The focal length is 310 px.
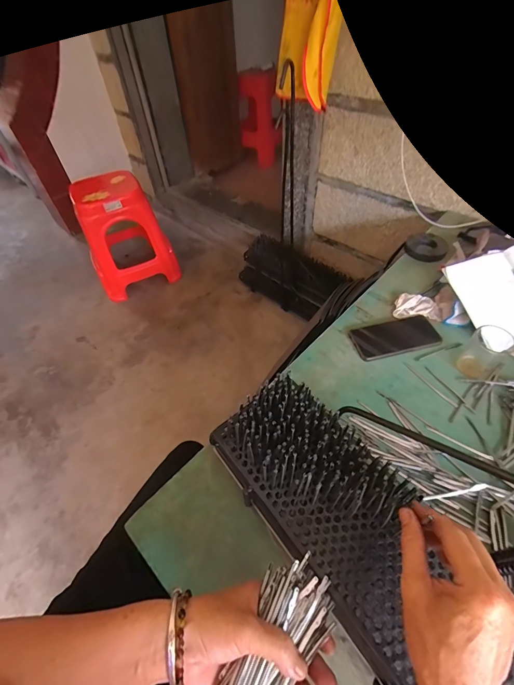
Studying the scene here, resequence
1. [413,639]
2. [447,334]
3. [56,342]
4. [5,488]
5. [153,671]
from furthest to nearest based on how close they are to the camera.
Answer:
1. [56,342]
2. [5,488]
3. [447,334]
4. [153,671]
5. [413,639]

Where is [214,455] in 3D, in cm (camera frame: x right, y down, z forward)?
(-6.5, 17.3, 47.1)

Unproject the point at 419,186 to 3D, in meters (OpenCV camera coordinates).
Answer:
(0.476, -0.458, 0.907)

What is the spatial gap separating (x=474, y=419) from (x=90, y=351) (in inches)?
58.27

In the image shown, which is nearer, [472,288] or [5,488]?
[472,288]

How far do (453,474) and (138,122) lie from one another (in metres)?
2.056

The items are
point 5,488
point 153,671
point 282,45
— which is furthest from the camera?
point 5,488

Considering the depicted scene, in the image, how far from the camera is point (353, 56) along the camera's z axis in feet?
2.709

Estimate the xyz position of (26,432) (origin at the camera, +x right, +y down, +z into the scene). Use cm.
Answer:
(-89.6, 34.8, 120.1)

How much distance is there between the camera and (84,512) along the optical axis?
997mm

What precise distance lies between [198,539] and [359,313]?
499 mm

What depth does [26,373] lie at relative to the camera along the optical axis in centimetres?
143.6

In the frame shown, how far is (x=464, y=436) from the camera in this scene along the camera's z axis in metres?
0.481

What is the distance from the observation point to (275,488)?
0.365 metres

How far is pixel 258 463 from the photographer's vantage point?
0.383m

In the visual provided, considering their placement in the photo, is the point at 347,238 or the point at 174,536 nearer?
the point at 174,536

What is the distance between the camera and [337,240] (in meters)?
1.244

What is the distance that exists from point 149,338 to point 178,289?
1.021 ft

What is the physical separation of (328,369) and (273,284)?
3.054ft

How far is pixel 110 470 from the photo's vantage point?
3.518 ft

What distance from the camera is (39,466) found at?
3.721 ft

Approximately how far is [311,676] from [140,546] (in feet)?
0.791
